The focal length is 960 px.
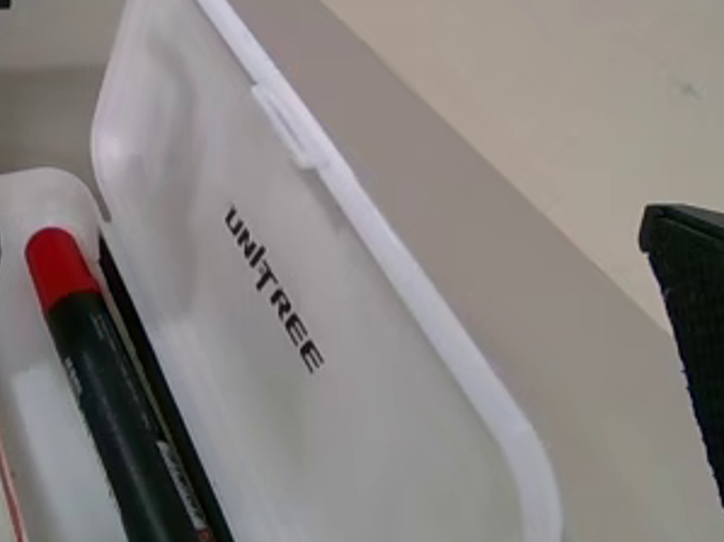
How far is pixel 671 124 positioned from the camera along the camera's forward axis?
0.44 m

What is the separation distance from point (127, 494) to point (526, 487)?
0.12 meters

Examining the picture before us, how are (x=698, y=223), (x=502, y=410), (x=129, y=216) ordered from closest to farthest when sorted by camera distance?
(x=698, y=223) < (x=502, y=410) < (x=129, y=216)

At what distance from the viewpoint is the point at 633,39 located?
0.49m

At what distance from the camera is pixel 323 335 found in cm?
20.8

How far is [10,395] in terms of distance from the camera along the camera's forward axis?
10.34 inches

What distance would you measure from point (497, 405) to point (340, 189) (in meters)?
0.05

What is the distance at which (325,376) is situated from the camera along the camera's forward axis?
20.9cm

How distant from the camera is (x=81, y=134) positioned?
1.133 ft

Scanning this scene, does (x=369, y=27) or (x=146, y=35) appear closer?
(x=146, y=35)

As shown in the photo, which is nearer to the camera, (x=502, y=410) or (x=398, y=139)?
(x=502, y=410)

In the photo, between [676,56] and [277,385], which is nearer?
[277,385]

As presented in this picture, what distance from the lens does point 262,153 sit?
0.22 metres

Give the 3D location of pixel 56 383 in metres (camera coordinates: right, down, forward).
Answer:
(-0.087, 0.032, 0.269)

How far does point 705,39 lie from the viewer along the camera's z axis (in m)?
0.50

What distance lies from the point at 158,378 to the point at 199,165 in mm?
68

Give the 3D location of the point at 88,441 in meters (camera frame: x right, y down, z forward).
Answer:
(-0.074, 0.046, 0.258)

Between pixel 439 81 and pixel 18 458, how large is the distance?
9.92 inches

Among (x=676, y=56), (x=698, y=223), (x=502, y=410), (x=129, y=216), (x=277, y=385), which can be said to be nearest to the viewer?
(x=698, y=223)

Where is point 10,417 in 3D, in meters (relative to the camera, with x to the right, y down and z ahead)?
(-0.097, 0.040, 0.258)

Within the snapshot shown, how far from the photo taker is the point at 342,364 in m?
0.20

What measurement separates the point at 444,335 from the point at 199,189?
0.10 m

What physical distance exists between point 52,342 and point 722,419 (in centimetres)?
22.3
